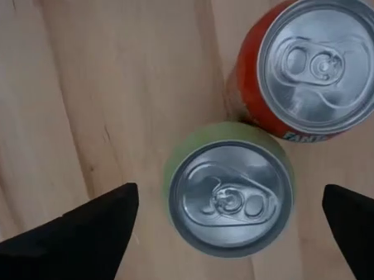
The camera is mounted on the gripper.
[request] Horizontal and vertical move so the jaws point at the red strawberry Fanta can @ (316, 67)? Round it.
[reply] Right 3 centimeters, up 5 centimeters.
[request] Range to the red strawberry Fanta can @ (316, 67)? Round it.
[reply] About 11 centimeters.
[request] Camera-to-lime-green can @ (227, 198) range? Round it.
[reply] About 11 centimeters.
